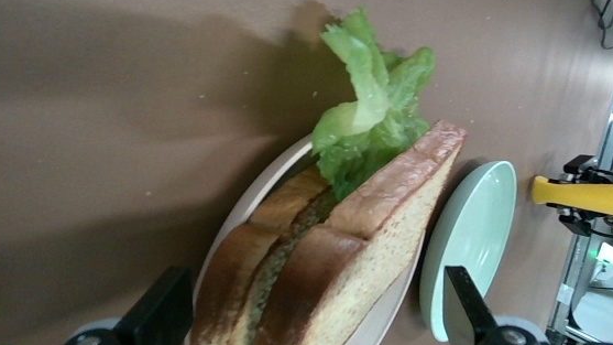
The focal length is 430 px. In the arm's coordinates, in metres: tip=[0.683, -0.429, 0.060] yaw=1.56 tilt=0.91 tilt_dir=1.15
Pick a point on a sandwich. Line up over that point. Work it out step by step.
Sandwich: at (353, 275)
Spot straight below the gripper: (287, 255)
Gap right in the image ~ 0.012 m
Gap up in the image ~ -0.004 m
Image right, in the arm's axes = (cos(yaw), sin(yaw)) = (cos(1.56), sin(1.56)) = (0.011, 1.000)
Image up, in the arm's axes = (-sin(yaw), cos(yaw)) = (-1.000, 0.011)
Move = gap right * image right + gap up * image up = 0.012 * (0.011, 1.000) + (-0.004) * (-1.000, 0.011) = (0.004, 0.012) m
Goal = tip + move = (0.683, -0.429) + (0.004, 0.012) = (0.687, -0.417) m
Length of the move = sqrt(0.004**2 + 0.012**2) = 0.013 m
Already lined up (within 0.02 m)? 0.013 < 0.02, so yes
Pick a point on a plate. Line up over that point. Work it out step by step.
Plate: at (241, 214)
Spot straight below the gripper: (287, 255)
Gap right in the image ~ -0.003 m
Gap up in the image ~ 0.011 m
Image right, in the arm's axes = (cos(yaw), sin(yaw)) = (cos(1.56), sin(1.56)) = (0.011, 1.000)
Image up, in the arm's axes = (-sin(yaw), cos(yaw)) = (-1.000, 0.011)
Move = gap right * image right + gap up * image up = -0.003 * (0.011, 1.000) + 0.011 * (-1.000, 0.011) = (-0.011, -0.003) m
Goal = tip + move = (0.683, -0.429) + (-0.011, -0.003) = (0.672, -0.432) m
Length of the move = sqrt((-0.011)**2 + (-0.003)**2) = 0.011 m
Already lined up (within 0.02 m)? 0.011 < 0.02, so yes
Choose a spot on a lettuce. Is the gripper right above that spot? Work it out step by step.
Lettuce: at (370, 104)
Spot straight below the gripper: (287, 255)
Gap right in the image ~ 0.067 m
Gap up in the image ~ 0.044 m
Image right, in the arm's axes = (cos(yaw), sin(yaw)) = (cos(1.56), sin(1.56)) = (0.011, 1.000)
Image up, in the arm's axes = (-sin(yaw), cos(yaw)) = (-1.000, 0.011)
Move = gap right * image right + gap up * image up = 0.067 * (0.011, 1.000) + 0.044 * (-1.000, 0.011) = (-0.043, 0.067) m
Goal = tip + move = (0.683, -0.429) + (-0.043, 0.067) = (0.640, -0.362) m
Length of the move = sqrt((-0.043)**2 + 0.067**2) = 0.080 m
Lined up (within 0.02 m)? 0.080 >= 0.02, so no
